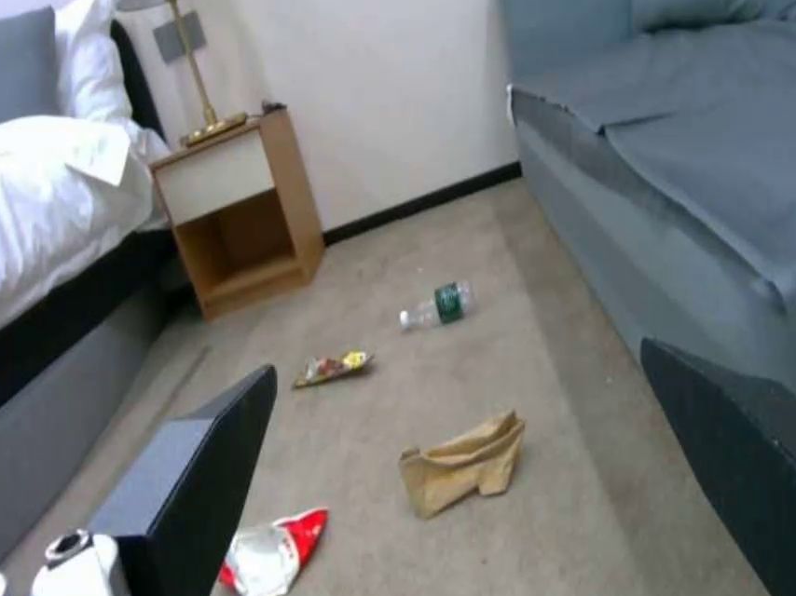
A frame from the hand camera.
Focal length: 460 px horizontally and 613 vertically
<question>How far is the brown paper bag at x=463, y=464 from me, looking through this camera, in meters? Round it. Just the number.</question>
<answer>0.66</answer>
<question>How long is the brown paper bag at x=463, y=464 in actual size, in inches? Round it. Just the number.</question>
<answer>7</answer>
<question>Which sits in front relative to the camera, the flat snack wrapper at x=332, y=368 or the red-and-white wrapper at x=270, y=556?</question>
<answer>red-and-white wrapper</answer>
